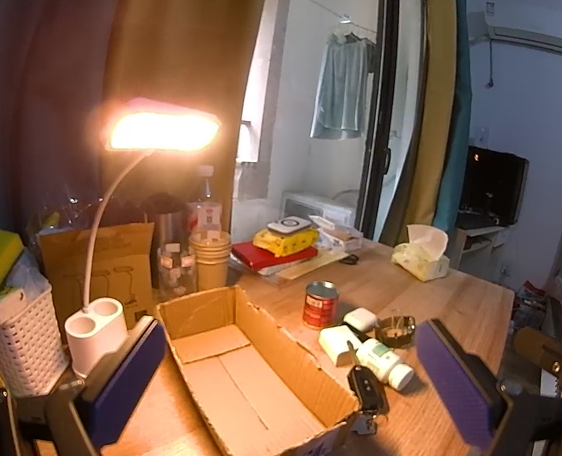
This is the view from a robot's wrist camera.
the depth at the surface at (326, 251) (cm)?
75.5 cm
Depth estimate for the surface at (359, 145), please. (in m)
2.259 m
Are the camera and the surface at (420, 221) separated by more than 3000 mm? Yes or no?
No
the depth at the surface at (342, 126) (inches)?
80.5 in
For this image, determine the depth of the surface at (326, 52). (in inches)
78.5 in
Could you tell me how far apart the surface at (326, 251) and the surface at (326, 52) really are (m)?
1.862 m
